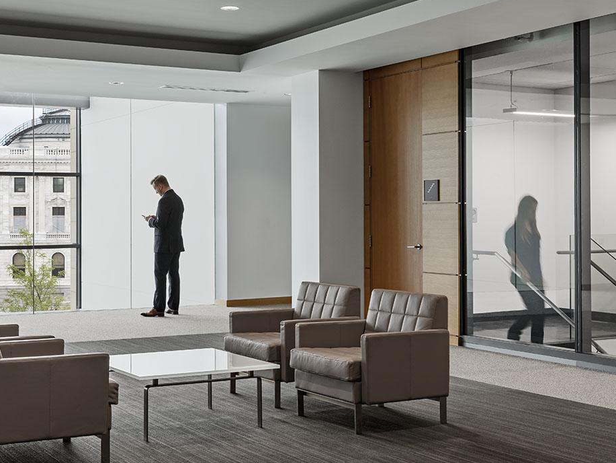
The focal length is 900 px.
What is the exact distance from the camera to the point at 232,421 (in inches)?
230

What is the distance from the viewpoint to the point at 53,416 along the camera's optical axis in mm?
4628

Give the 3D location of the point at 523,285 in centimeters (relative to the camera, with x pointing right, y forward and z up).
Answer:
(202, 846, -51)

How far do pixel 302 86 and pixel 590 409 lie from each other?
18.1ft

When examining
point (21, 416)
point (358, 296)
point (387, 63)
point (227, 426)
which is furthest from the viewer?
point (387, 63)

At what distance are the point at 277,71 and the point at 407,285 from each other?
2.82 metres

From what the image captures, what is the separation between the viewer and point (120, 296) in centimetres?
1344

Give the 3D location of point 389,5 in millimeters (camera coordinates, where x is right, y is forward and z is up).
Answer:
(755, 8307, 2076)

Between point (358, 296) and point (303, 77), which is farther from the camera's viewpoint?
point (303, 77)

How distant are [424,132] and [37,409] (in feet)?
19.4

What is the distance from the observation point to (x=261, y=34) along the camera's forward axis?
9.69 m

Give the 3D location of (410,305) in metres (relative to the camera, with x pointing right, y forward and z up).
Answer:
(0.70, 6.14, -0.51)

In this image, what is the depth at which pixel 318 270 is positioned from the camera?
10.1 metres

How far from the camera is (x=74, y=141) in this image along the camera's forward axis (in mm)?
12861

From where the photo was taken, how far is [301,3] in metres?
8.22

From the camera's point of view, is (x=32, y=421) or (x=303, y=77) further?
(x=303, y=77)

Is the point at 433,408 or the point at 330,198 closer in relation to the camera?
the point at 433,408

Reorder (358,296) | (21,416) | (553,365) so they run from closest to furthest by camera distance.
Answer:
(21,416)
(358,296)
(553,365)

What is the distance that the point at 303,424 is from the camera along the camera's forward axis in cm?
579

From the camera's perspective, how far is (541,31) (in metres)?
8.18

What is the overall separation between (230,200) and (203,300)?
1.59m

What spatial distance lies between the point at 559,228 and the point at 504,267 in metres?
0.80

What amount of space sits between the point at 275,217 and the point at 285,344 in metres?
7.36
